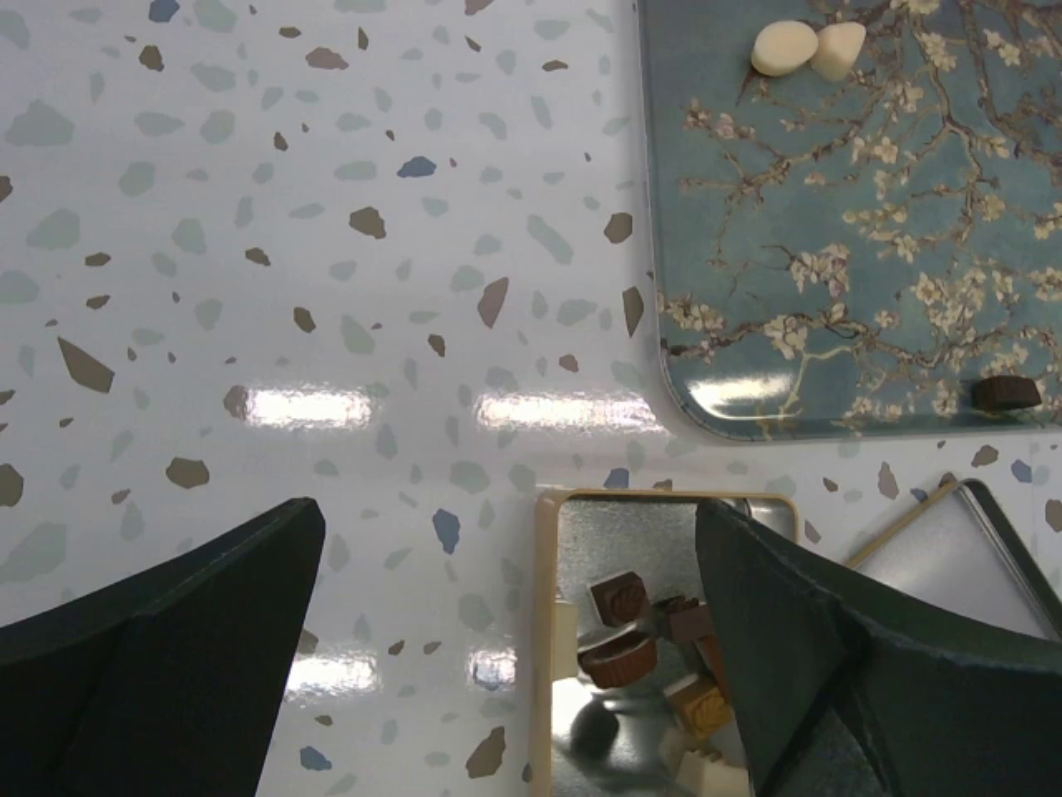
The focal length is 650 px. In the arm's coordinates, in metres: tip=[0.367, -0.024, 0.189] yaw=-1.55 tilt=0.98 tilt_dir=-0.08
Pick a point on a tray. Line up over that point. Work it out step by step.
Tray: pixel (857, 233)
Going straight down, the gripper lands at: (469, 500)
Error right in the image ~ 0.214 m
Error up in the image ~ 0.149 m
Image right, in the arm's axes = (cos(yaw), sin(yaw)) = (cos(-1.55), sin(-1.55)) = (0.021, -1.000)
Image up, in the arm's axes = (-sin(yaw), cos(yaw)) = (1.000, 0.021)
Move = error right * image right + error up * image up = 0.214 * (0.021, -1.000) + 0.149 * (1.000, 0.021) = (0.153, -0.211) m
Goal = tip + move = (0.367, -0.024) + (0.153, -0.211) = (0.520, -0.235) m
Distance to move = sqrt(0.153**2 + (-0.211)**2) = 0.261 m
Lined up before the move (within 0.02 m)? 0.261 >= 0.02, so no
